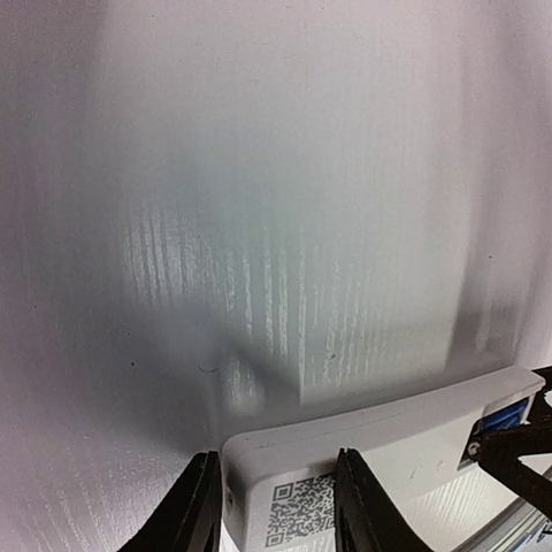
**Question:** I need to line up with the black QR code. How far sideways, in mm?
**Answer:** right by 8 mm

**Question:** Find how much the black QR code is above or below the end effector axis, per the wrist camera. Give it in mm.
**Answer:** down by 11 mm

